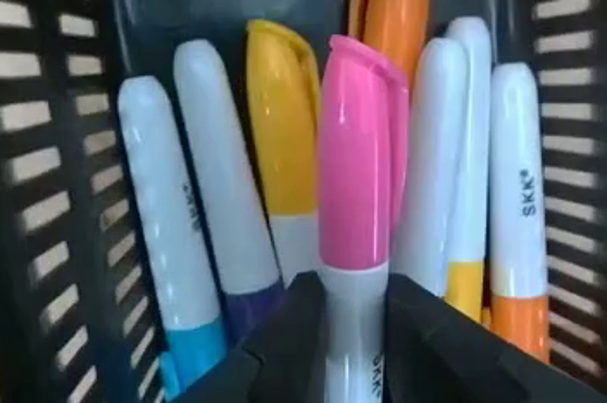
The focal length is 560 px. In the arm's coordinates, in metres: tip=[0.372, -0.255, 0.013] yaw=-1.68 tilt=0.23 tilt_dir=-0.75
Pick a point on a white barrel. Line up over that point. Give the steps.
White barrel: pixel (421, 241)
Spot straight below the gripper: (353, 290)
Offset right in the image ≈ 0.013 m
Offset up in the image ≈ 0.009 m
Image right, in the arm's axes = (cos(yaw), sin(yaw)) = (cos(-1.68), sin(-1.68)) = (-0.109, -0.994)
Image up, in the arm's axes = (-sin(yaw), cos(yaw)) = (0.994, -0.109)
Move = offset right × image right + offset up × image up = 0.013 × (-0.109, -0.994) + 0.009 × (0.994, -0.109) = (0.008, -0.014) m
New position = tip + move = (0.372, -0.255) + (0.008, -0.014) = (0.380, -0.269) m
Length of the move = √(0.008² + (-0.014)²) = 0.016 m
Lined up before the move (within 0.02 m)? 0.016 < 0.02, so yes
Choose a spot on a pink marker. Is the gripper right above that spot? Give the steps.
Pink marker: pixel (362, 112)
Spot straight below the gripper: (353, 290)
Offset right in the image ≈ -0.002 m
Offset up in the image ≈ 0.035 m
Image right, in the arm's axes = (cos(yaw), sin(yaw)) = (cos(-1.68), sin(-1.68)) = (-0.109, -0.994)
Image up, in the arm's axes = (-sin(yaw), cos(yaw)) = (0.994, -0.109)
Move = offset right × image right + offset up × image up = -0.002 × (-0.109, -0.994) + 0.035 × (0.994, -0.109) = (0.035, -0.002) m
New position = tip + move = (0.372, -0.255) + (0.035, -0.002) = (0.407, -0.257) m
Length of the move = √(0.035² + (-0.002)²) = 0.035 m
Lined up (within 0.02 m)? 0.035 ≥ 0.02, so no
